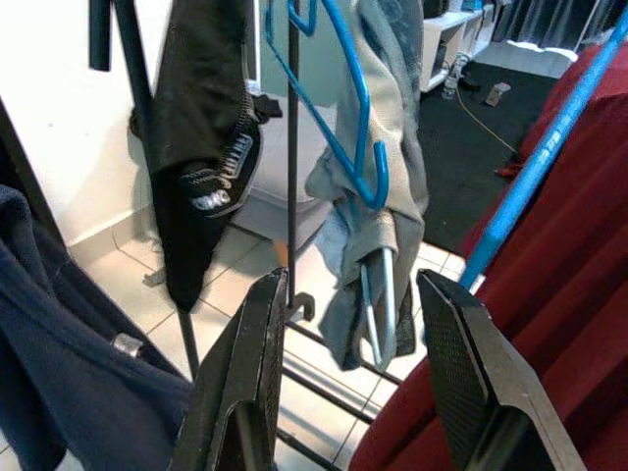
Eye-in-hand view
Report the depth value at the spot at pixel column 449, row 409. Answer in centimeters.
8.5
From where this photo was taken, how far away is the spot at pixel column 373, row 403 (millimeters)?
824
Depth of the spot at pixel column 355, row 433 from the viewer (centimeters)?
78.7
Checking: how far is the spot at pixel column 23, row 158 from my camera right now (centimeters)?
87.1
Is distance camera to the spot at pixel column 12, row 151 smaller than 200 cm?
Yes
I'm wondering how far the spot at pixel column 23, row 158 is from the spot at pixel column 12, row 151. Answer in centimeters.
2.7
